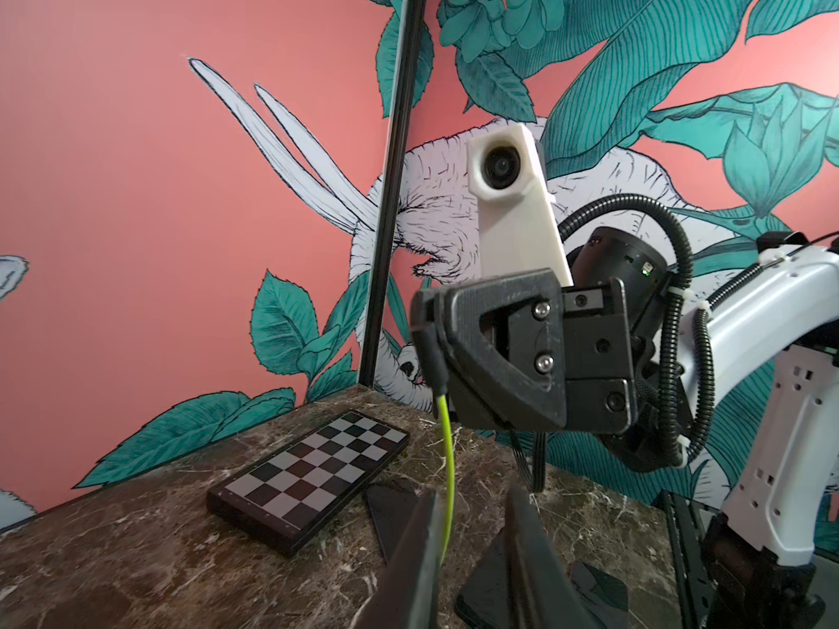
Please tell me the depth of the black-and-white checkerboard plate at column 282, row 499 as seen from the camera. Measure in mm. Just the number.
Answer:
461
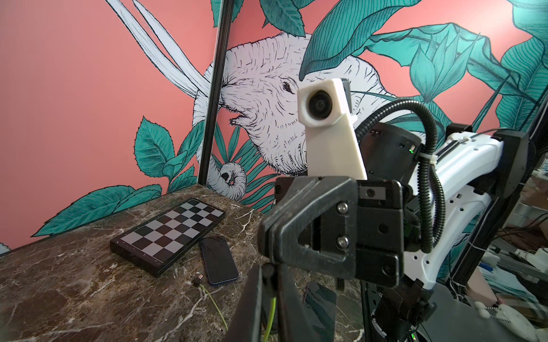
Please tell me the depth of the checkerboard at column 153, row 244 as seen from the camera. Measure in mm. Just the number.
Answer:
462
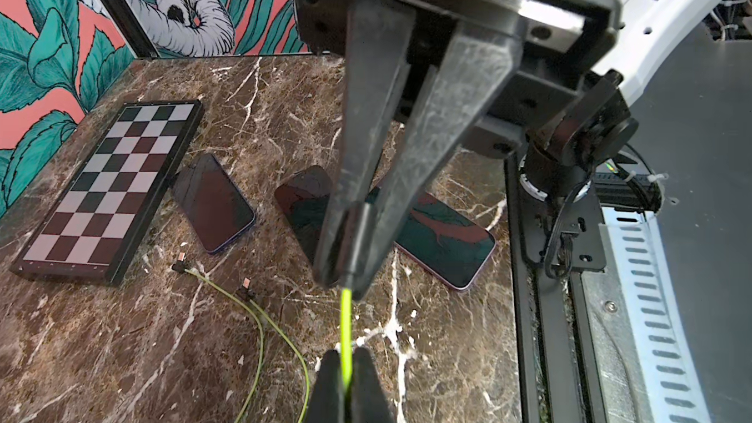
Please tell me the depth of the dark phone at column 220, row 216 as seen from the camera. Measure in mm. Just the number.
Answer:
477
